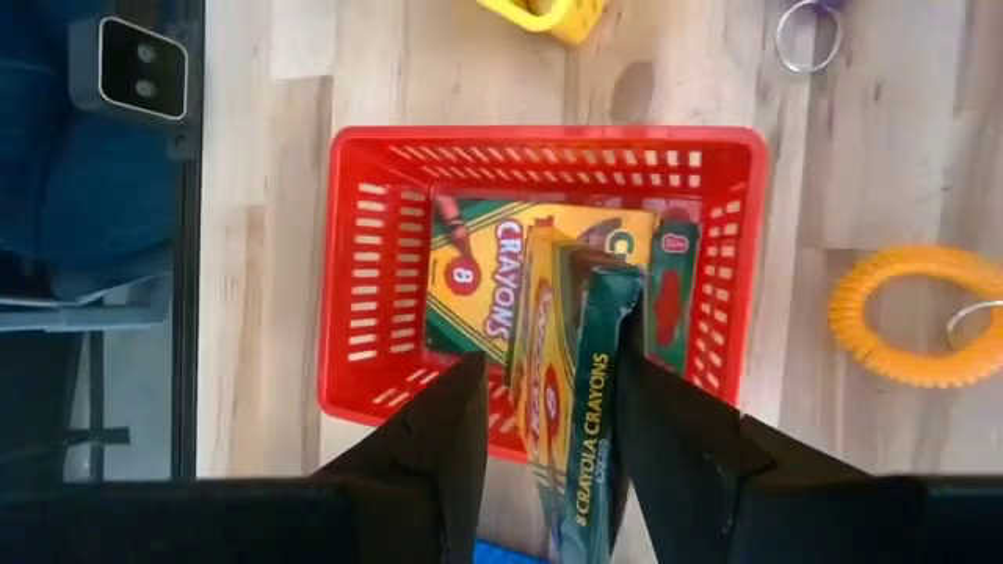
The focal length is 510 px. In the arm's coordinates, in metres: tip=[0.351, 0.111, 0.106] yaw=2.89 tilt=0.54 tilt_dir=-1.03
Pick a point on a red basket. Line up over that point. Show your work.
Red basket: at (398, 165)
Going straight down, the gripper lands at: (642, 329)
Gap right in the image ~ -0.093 m
Gap up in the image ~ 0.069 m
Image right, in the arm's axes = (cos(yaw), sin(yaw)) = (cos(2.89), sin(2.89)) = (-0.969, 0.249)
Image up, in the arm's axes = (-sin(yaw), cos(yaw)) = (-0.249, -0.969)
Move = gap right * image right + gap up * image up = -0.093 * (-0.969, 0.249) + 0.069 * (-0.249, -0.969) = (0.073, -0.090) m
New position = tip + move = (0.351, 0.111) + (0.073, -0.090) = (0.424, 0.021) m
Distance to move = sqrt(0.073**2 + (-0.090)**2) = 0.116 m
Lined up already (within 0.02 m)? 0.116 >= 0.02, so no
